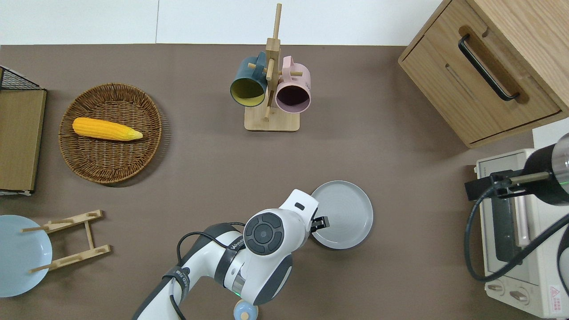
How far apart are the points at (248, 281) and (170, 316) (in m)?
0.136
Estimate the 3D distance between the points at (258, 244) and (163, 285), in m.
0.158
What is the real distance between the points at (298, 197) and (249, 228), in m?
0.171
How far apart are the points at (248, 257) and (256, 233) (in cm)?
4.5
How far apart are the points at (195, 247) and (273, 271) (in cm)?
14.6
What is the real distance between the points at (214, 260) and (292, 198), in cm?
20.3
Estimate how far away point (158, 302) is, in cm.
44.7
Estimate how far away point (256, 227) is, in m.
0.511
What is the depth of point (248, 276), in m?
0.524
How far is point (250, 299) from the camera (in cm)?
53.1
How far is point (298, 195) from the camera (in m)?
0.658
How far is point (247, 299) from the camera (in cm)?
53.4
